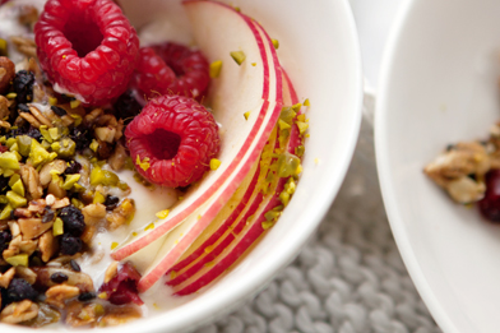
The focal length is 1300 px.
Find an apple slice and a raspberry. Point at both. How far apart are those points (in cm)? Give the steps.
Apple slice: pixel (230, 109), depth ≈ 30.6 cm
Raspberry: pixel (86, 46), depth ≈ 31.3 cm
Gap across the image ≈ 3.7 cm
Depth gap = 31.3 - 30.6 = 0.7 cm
Total distance = sqrt(gap across the image^2 + depth gap^2) = sqrt(3.7^2 + 0.7^2) = 3.8 cm
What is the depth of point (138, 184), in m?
0.30
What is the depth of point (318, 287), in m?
0.33
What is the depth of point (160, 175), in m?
0.29
